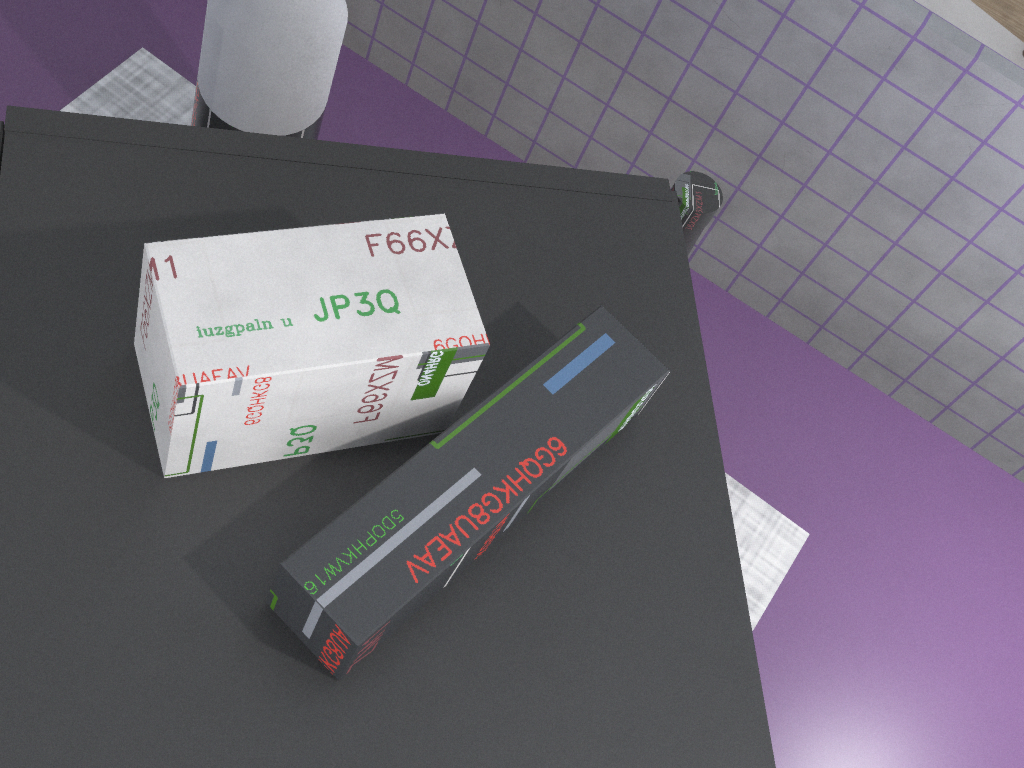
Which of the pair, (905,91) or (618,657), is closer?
(618,657)

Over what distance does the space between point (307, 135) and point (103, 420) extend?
432 mm

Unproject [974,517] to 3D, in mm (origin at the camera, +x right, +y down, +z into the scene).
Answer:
(375, 108, 1147)

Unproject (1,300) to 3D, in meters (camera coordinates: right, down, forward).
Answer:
(-0.212, -0.035, 0.587)

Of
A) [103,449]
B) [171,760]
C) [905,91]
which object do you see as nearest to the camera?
[171,760]

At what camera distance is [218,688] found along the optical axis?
20.99 inches

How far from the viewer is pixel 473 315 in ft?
1.823

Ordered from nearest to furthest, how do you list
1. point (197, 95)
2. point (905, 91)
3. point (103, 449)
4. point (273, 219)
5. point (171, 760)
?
point (171, 760), point (103, 449), point (273, 219), point (197, 95), point (905, 91)

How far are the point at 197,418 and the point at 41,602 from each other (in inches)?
3.56

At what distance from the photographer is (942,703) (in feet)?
3.457

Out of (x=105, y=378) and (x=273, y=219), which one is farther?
(x=273, y=219)

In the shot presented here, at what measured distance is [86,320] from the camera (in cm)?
59.3

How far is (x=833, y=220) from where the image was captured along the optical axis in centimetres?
127.4

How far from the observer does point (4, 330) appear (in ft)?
1.906

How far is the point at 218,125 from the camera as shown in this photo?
0.944 m

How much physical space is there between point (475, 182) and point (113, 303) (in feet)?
0.610

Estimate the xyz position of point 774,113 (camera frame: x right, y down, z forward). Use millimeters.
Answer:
(226, -233, 1221)

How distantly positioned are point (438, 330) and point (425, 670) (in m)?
0.134

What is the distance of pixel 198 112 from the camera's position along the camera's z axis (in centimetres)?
95.8

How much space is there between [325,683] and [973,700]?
26.62 inches

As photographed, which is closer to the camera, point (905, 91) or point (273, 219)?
point (273, 219)

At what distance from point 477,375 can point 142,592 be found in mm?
177

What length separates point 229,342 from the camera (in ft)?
1.705
